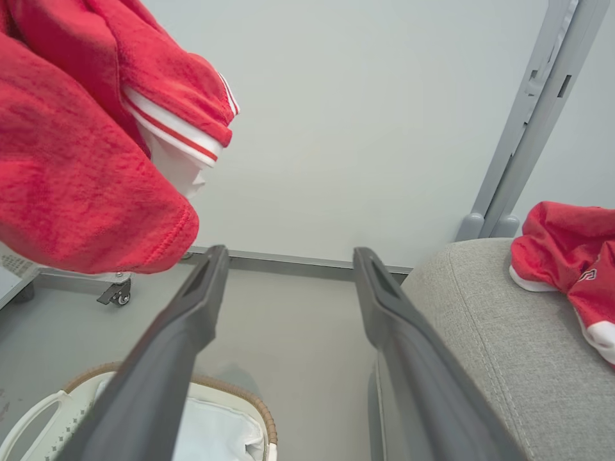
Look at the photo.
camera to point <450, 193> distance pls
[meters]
0.653 m.
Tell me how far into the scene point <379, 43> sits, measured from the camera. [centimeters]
51.5 cm.
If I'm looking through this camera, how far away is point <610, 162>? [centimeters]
59.5 cm.
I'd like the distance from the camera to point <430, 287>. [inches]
15.0 in.
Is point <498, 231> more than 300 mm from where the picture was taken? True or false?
True.
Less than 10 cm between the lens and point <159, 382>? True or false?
True.
